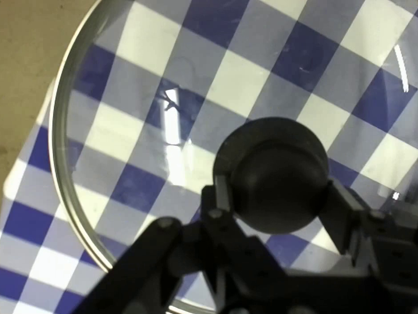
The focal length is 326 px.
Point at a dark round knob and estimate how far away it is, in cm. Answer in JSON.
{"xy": [280, 191], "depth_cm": 14.7}
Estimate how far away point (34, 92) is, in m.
1.071
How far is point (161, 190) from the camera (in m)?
0.322
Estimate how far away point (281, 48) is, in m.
0.271
